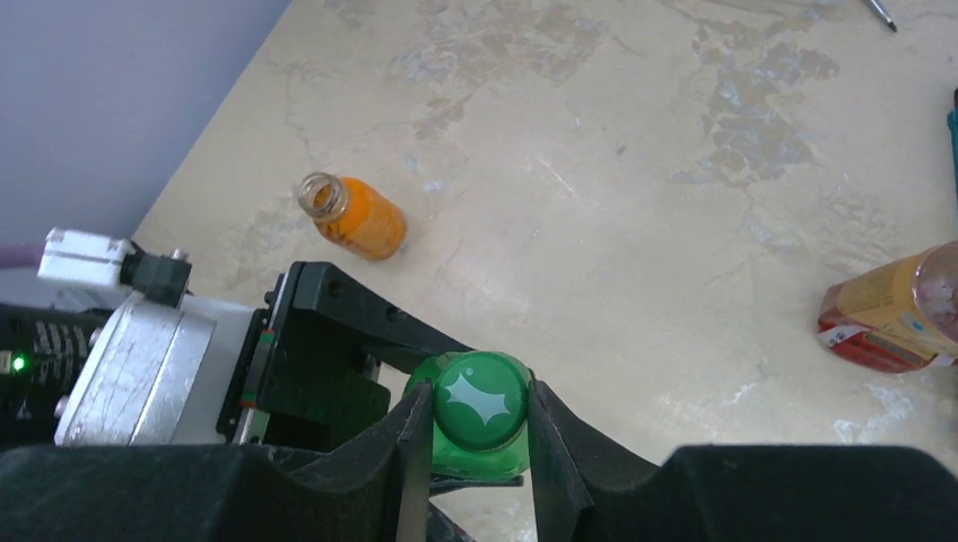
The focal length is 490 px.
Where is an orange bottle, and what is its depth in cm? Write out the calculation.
Pixel: (357, 217)
Edge pixels: (336, 243), (366, 184)
Size in the image = √((366 − 336)² + (243 − 184)²) = 66 px
Real size ≈ 5.8 cm
Depth = focal length × real size ÷ size in the image = 490 × 5.8 ÷ 66 = 43.1 cm
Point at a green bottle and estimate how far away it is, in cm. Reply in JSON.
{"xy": [480, 378], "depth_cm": 13.7}
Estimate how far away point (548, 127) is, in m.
0.490
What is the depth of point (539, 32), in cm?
51.6
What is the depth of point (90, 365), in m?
0.130
